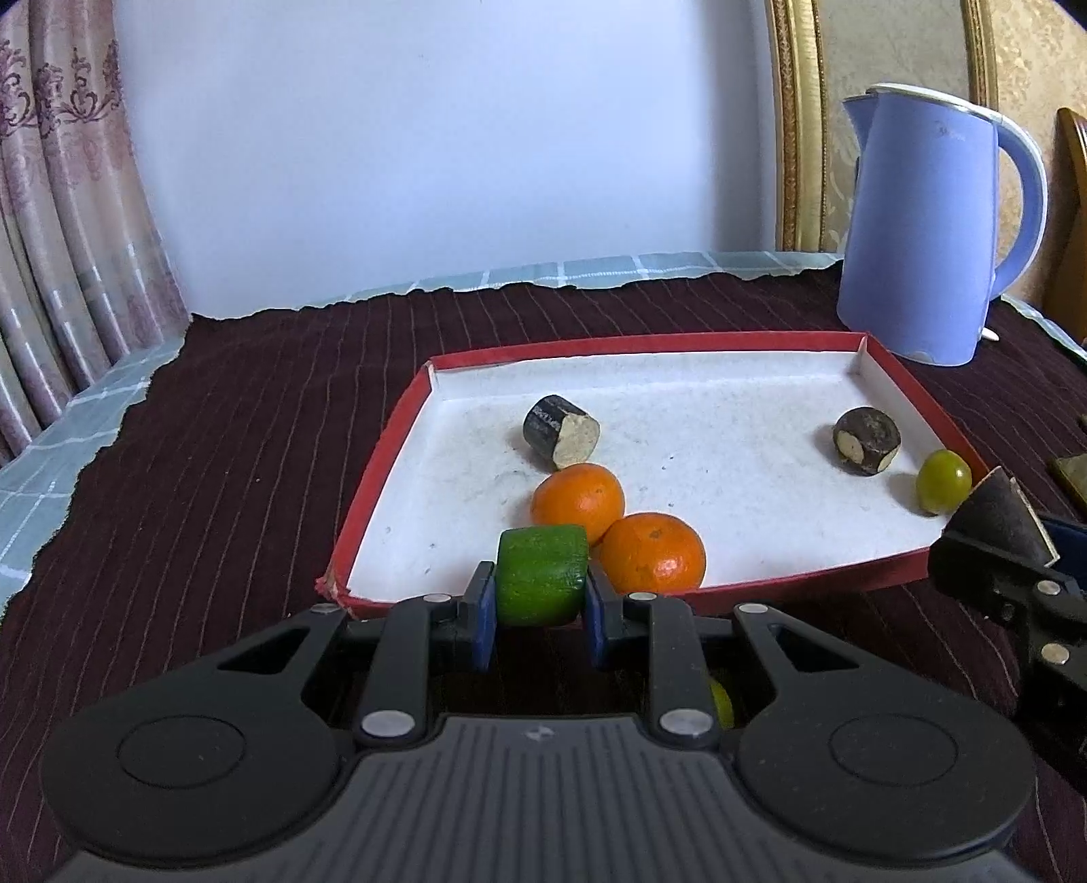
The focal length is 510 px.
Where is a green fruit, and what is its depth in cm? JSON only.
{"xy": [541, 568], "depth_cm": 13.6}
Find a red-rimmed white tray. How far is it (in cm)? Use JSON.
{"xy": [715, 427], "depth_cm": 29.2}
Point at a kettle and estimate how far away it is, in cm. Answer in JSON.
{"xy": [922, 277], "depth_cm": 30.5}
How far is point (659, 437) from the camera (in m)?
0.291
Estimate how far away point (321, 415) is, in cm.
36.3
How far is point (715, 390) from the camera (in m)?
0.321
